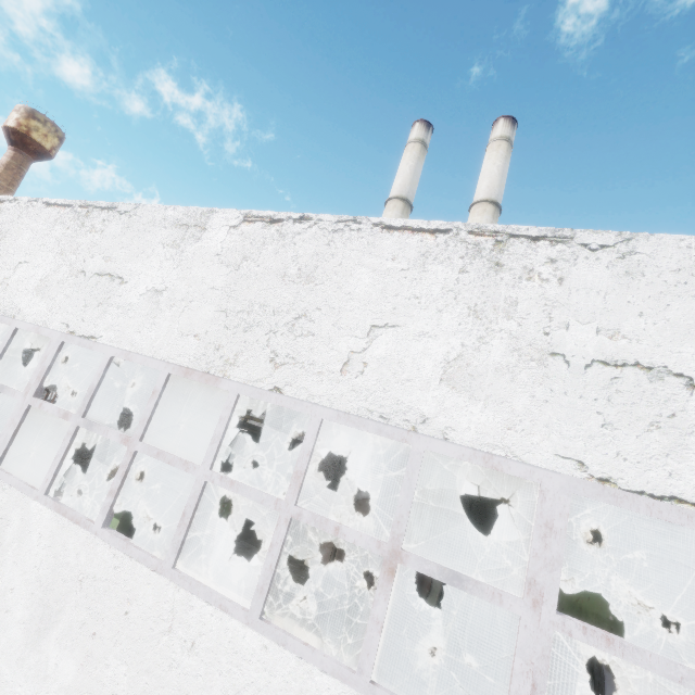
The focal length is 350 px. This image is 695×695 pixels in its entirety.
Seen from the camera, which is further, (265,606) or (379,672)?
(379,672)

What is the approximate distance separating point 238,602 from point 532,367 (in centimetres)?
425

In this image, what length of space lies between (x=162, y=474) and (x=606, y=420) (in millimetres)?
13194

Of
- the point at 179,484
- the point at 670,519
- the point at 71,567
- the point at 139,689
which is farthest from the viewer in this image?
the point at 179,484

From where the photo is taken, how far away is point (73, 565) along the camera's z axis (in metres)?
4.63

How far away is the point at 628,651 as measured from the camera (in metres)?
2.89

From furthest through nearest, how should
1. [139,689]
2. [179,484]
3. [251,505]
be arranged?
[251,505] → [179,484] → [139,689]

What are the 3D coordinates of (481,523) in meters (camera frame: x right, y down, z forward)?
(7.30, 9.60, 18.91)

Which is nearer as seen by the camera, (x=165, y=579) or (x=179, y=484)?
(x=165, y=579)

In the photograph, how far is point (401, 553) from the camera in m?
3.60

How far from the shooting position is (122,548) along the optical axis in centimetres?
454

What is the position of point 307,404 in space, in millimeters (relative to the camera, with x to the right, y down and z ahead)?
(-507, 729, 4441)

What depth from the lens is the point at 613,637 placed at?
9.64 feet

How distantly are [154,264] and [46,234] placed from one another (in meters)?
3.49

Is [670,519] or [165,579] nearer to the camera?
[670,519]

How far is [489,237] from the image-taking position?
14.5 ft

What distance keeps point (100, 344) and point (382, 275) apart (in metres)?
4.92

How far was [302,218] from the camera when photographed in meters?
5.45

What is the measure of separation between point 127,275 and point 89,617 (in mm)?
5082

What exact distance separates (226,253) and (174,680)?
5.51 m

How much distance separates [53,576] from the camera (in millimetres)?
4668

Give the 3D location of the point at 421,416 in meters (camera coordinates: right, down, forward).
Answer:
(0.84, 0.78, 3.95)

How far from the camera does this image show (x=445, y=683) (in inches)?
323
